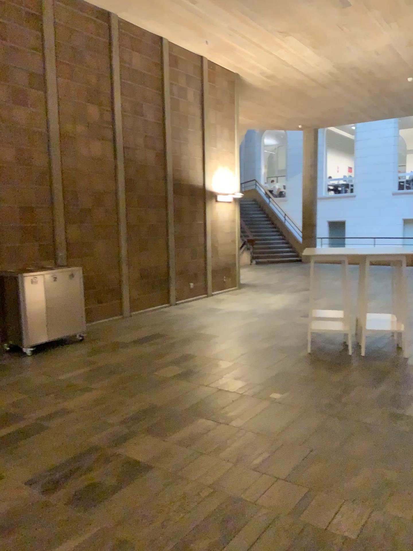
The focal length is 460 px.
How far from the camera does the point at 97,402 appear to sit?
13.2 ft

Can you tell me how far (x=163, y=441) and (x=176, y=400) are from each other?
74 cm

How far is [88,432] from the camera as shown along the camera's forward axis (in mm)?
3443

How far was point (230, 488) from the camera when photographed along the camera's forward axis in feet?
8.85

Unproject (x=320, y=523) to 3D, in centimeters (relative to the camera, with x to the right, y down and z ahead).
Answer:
(58, 129, 238)

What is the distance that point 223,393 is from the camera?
4.15 metres

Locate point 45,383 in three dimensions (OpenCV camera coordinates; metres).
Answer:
(-1.58, 1.07, 4.50)

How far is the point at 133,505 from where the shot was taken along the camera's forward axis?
2.55 metres

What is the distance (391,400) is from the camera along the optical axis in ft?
12.8

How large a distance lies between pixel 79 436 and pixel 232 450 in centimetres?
113

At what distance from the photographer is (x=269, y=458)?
3021mm

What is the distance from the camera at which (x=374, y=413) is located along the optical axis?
366 centimetres

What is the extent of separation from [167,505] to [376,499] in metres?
1.16

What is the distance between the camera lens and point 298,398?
400 centimetres

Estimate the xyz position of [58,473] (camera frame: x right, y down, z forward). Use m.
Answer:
(-0.94, 1.25, 2.89)
